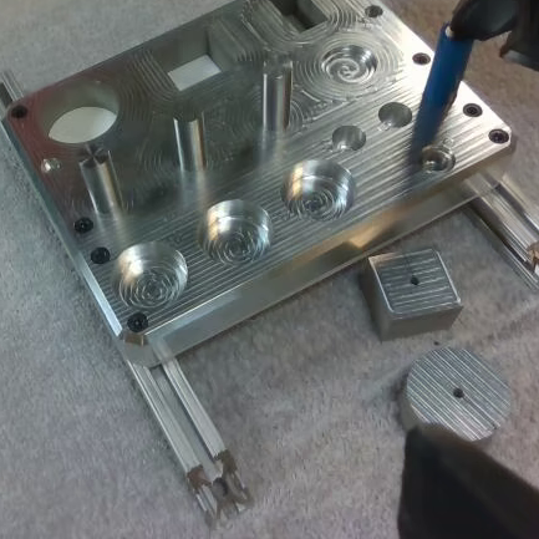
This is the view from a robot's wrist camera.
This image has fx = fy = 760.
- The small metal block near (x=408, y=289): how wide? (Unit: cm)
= 4.5
